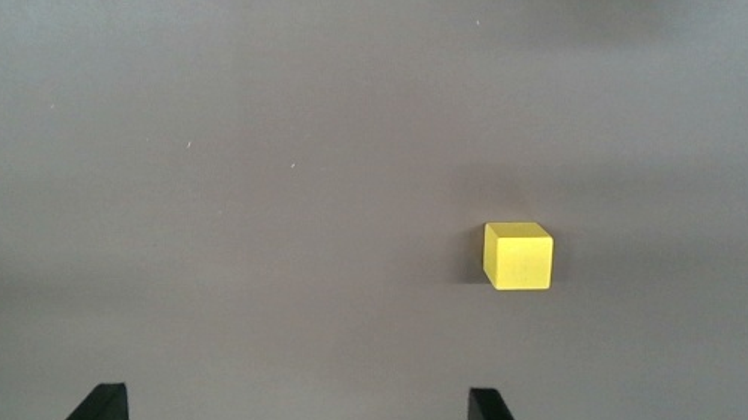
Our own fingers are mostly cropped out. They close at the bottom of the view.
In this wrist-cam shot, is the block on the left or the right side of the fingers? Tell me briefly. Right, judging by the image.
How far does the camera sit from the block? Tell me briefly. It's about 512mm away.
